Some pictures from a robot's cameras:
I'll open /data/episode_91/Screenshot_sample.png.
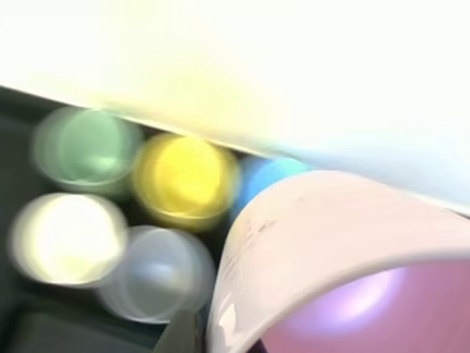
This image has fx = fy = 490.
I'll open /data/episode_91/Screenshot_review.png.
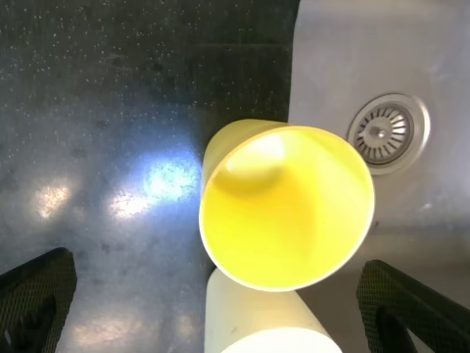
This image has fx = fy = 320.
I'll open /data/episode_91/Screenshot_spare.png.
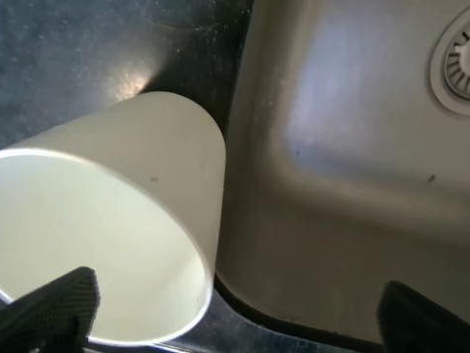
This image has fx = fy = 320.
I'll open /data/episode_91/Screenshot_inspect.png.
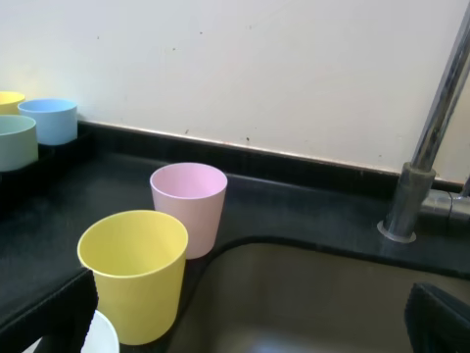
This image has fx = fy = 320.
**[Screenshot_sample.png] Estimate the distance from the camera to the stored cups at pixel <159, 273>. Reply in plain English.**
That's 38.6 cm.

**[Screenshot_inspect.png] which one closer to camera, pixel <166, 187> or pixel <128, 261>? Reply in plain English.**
Pixel <128, 261> is in front.

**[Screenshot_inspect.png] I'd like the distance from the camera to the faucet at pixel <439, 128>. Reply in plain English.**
34.2 cm or so.

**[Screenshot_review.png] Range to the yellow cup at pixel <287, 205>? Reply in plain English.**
The camera is 19.8 cm from the yellow cup at pixel <287, 205>.

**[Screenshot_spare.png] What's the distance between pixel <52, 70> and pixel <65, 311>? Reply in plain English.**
Somewhere around 12.0 cm.

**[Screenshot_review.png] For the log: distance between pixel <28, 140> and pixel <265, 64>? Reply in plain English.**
About 15.1 cm apart.

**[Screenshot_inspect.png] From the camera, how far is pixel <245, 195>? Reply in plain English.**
Close to 48.0 cm.

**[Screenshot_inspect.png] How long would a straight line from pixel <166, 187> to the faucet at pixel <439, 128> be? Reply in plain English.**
My estimate is 30.7 cm.

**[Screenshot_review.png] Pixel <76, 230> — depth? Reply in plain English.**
20.3 cm, roughly.

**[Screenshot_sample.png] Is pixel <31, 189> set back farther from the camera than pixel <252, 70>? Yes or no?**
yes

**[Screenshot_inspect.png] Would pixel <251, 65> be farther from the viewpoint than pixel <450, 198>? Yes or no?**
yes

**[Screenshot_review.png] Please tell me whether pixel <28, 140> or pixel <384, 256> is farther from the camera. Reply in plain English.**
Probably pixel <384, 256>.

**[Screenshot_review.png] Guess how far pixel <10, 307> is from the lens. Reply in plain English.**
It's about 7.1 cm away.

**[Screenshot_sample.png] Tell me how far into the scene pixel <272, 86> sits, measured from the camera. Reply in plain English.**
Estimated at 37.4 cm.

